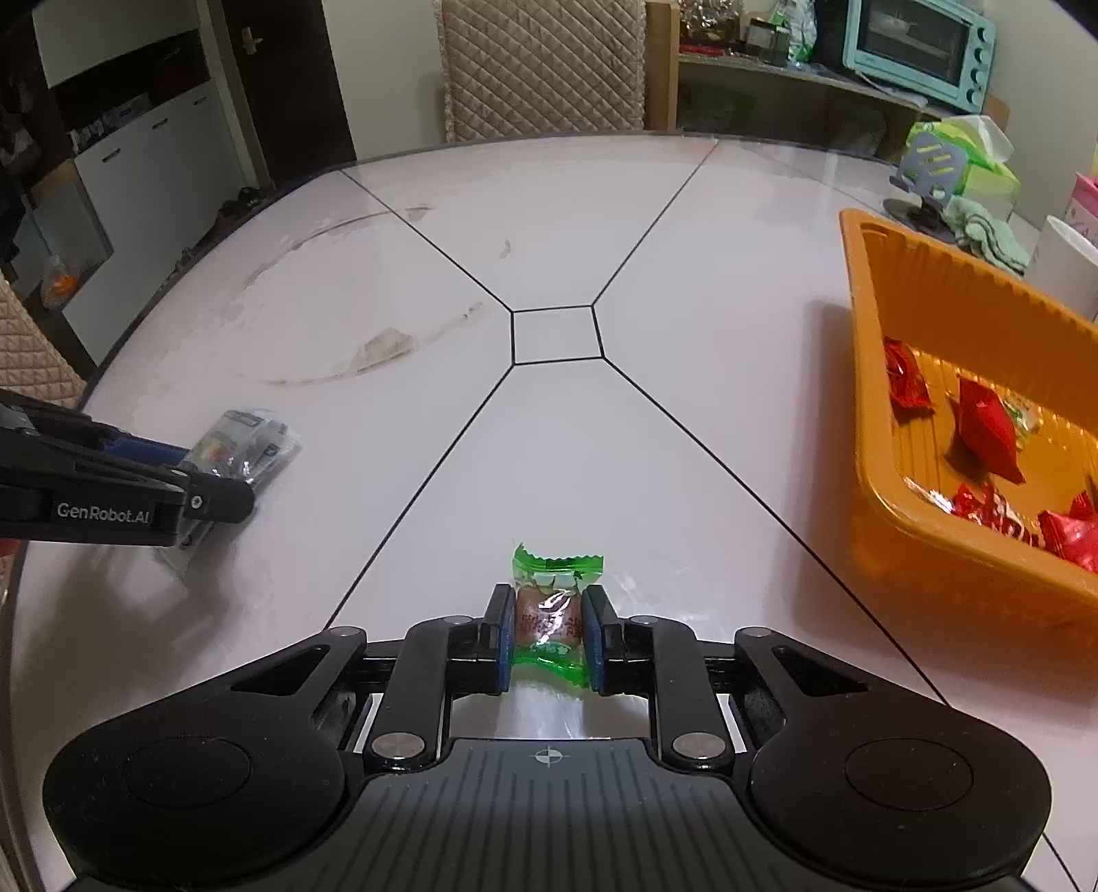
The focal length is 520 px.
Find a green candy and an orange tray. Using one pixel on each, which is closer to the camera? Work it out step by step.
Green candy: pixel (553, 608), depth ~ 14.1 cm
Orange tray: pixel (961, 549), depth ~ 10.7 cm
Comparison: 10.7 < 14.1
Closer to the camera: orange tray
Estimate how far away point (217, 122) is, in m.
1.857
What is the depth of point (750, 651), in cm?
8.1
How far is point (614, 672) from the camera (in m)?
0.095
